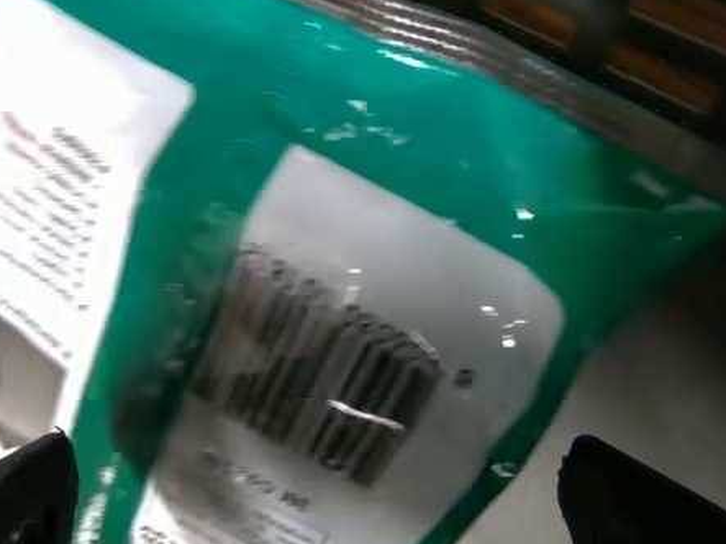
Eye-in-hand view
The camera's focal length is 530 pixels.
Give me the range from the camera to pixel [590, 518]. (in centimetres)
About 8.9 cm.

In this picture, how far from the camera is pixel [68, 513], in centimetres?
Close to 8.9 cm.

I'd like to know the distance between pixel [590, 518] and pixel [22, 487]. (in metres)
Straight line: 0.089 m.

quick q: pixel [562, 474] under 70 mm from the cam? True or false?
False.

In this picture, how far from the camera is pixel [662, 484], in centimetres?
It's roughly 7.7 cm from the lens.

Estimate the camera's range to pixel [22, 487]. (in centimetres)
7.4 cm, roughly.

